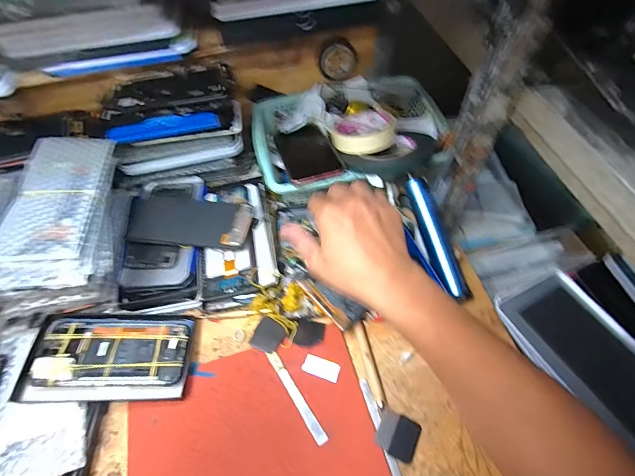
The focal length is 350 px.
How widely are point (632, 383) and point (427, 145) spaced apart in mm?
336

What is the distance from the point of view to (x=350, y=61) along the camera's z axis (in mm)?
509

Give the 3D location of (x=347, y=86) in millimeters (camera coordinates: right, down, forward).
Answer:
(46, -236, 542)

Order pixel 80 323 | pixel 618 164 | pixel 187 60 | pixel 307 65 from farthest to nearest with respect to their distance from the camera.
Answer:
1. pixel 307 65
2. pixel 187 60
3. pixel 80 323
4. pixel 618 164

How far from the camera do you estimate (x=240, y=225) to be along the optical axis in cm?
44.4

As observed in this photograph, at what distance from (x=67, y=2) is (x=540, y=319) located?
1.927ft

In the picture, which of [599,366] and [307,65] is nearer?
[599,366]

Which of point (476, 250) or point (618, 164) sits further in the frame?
point (476, 250)

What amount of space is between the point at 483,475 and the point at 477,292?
0.193 meters

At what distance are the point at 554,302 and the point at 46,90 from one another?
67.9cm

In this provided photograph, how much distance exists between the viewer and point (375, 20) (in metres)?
0.470

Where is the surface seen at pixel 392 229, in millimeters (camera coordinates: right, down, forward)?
(70, -8, 325)

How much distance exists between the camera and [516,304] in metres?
0.411

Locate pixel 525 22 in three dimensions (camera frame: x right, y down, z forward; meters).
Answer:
(0.147, -0.153, 0.249)

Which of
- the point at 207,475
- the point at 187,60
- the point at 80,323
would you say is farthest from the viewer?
the point at 187,60

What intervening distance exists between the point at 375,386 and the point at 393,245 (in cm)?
16.6

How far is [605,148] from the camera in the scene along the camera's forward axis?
0.819 ft

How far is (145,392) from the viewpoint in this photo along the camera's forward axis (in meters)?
0.372

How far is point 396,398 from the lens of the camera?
1.233ft

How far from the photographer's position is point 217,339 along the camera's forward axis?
1.387 ft

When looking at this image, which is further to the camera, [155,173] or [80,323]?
[155,173]

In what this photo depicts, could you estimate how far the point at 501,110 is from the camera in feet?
1.027

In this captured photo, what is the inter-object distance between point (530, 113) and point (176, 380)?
434 mm
